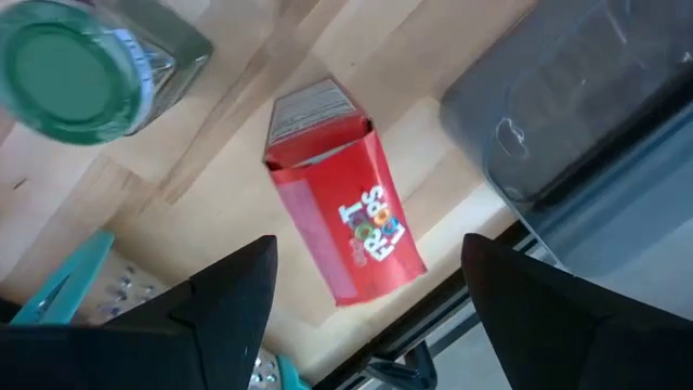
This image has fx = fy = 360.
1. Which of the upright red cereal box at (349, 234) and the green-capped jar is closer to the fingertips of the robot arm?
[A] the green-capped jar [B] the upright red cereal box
B
